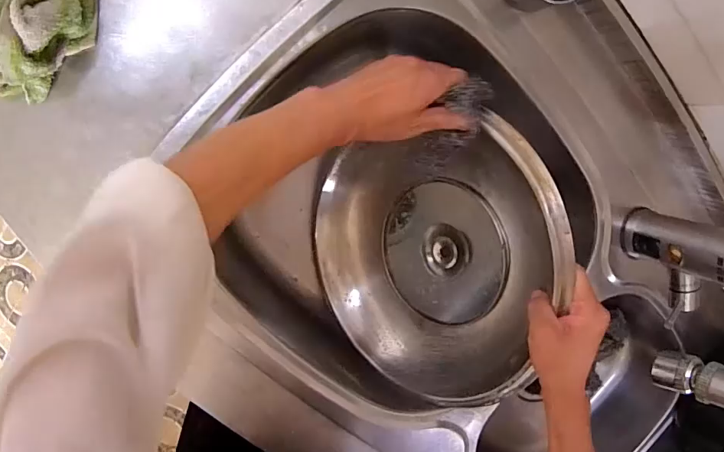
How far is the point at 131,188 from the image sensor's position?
221mm

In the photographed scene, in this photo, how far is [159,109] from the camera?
39.4 centimetres

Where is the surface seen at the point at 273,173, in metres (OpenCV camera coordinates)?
(-0.058, -0.033, 0.300)

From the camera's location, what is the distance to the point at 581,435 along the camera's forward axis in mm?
340

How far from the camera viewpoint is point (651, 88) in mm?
433

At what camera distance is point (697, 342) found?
53.2 centimetres

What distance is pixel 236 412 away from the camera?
45.3 cm

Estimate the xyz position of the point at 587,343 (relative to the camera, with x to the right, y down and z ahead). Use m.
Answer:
(0.181, 0.098, 0.345)

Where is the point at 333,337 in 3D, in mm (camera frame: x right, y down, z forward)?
(-38, 141, 595)

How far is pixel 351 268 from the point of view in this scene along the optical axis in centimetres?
55.1

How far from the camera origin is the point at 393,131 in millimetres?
363

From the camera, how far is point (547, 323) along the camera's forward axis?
36.1cm
